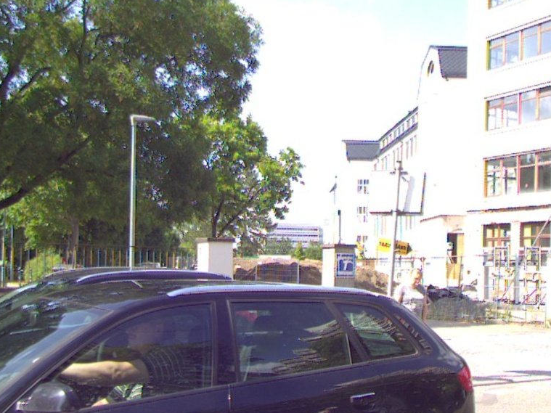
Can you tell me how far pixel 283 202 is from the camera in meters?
42.9

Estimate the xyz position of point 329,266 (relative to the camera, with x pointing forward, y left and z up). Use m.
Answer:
(15.29, -1.13, -1.25)

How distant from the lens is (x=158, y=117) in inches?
788

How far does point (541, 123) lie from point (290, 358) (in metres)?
43.3

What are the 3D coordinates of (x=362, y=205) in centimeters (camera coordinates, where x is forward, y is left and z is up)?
(1138, -136, -1)

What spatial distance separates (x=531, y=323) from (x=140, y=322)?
17.8 m

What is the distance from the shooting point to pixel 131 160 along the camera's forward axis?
18.3 metres

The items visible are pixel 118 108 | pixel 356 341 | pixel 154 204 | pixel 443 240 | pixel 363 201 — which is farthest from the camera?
pixel 443 240

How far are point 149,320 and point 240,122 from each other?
4321 centimetres

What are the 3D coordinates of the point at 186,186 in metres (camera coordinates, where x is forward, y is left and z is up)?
(19.75, 2.47, 0.51)

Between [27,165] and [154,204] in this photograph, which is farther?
[154,204]

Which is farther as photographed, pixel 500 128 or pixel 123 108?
pixel 500 128

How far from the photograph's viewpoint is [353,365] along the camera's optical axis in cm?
354

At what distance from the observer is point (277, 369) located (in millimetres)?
4482

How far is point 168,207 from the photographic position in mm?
21547

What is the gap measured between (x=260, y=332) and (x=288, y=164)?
42.5 meters

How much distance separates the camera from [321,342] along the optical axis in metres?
4.20

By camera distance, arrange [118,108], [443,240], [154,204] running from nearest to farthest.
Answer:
[118,108] < [154,204] < [443,240]

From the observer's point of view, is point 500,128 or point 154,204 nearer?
point 154,204

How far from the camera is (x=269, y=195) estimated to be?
1692 inches

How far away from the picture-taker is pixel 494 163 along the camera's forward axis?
156 feet

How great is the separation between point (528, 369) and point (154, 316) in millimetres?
9680

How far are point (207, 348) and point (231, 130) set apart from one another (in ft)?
136
